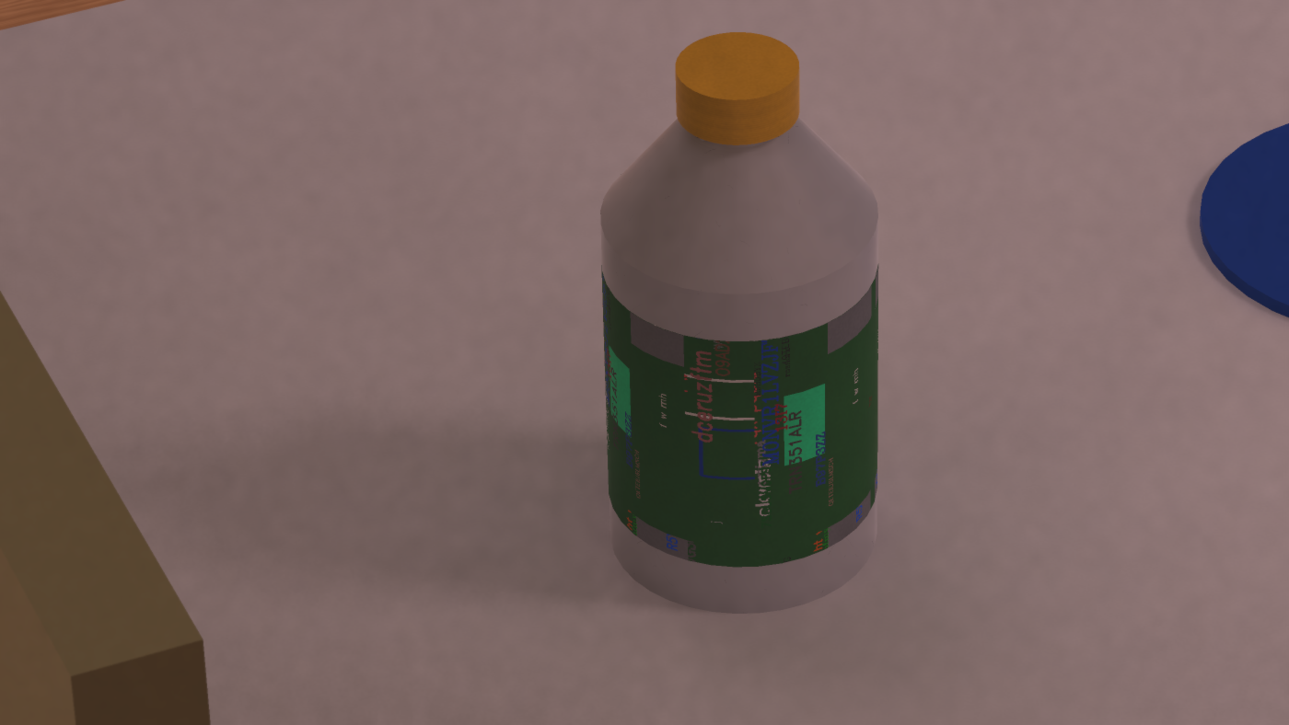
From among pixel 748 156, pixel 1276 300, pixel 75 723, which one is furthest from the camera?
pixel 1276 300

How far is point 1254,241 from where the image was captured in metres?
1.510

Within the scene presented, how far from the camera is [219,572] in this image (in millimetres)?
1408

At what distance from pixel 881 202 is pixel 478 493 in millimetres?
169

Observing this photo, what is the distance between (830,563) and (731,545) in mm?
29

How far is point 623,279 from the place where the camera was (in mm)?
1348

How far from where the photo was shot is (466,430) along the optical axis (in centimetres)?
145.5

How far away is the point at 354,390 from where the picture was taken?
57.87 inches

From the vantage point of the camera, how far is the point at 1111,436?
144.7 centimetres

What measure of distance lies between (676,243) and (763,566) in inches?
3.72

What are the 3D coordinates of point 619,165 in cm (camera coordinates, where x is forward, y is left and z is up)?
(155.3, 0.7, 5.5)

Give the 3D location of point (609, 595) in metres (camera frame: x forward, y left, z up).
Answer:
(1.397, 0.009, -0.059)

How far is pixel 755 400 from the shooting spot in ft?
4.432

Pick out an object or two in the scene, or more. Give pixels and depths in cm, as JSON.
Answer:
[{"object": "bottle", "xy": [740, 344], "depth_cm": 134.1}]

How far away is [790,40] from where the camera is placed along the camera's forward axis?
1603mm

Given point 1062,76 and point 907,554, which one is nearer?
point 907,554

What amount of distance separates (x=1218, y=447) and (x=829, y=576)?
0.389ft

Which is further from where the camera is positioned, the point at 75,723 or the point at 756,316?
the point at 756,316
